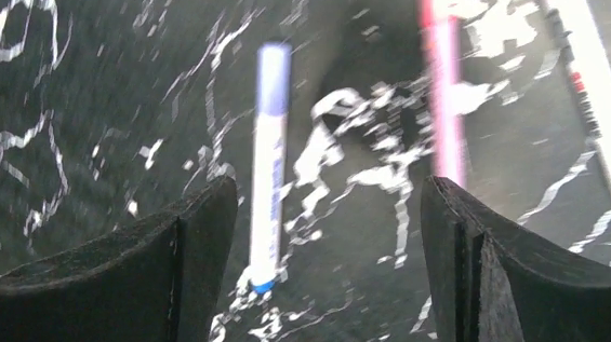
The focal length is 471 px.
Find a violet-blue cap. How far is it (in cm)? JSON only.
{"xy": [272, 81], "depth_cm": 20.5}
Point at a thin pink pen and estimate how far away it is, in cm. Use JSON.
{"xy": [443, 72], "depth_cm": 18.9}
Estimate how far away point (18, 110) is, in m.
0.238
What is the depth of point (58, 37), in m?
0.222
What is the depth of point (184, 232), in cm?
9.9
